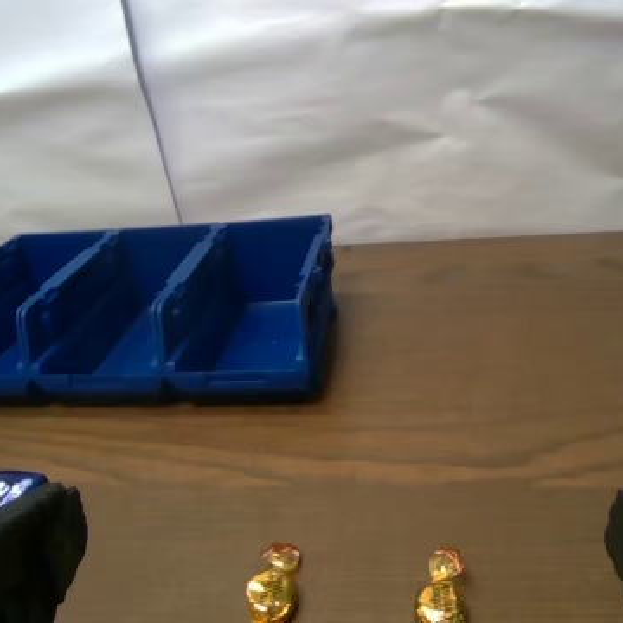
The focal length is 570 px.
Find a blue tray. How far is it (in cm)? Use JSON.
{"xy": [184, 310], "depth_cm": 39.9}
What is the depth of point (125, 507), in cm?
32.7
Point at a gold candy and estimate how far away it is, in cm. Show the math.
Location: (272, 587)
Edges: (252, 581), (295, 585)
Span in the image = sqrt((295 - 252)**2 + (585 - 581)**2) = 43 px
Real span ~ 2.0 cm
Depth = focal length * real span / span in the image = 570 * 2.0 / 43 = 26.5 cm
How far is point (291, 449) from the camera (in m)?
0.355
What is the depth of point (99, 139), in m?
0.585
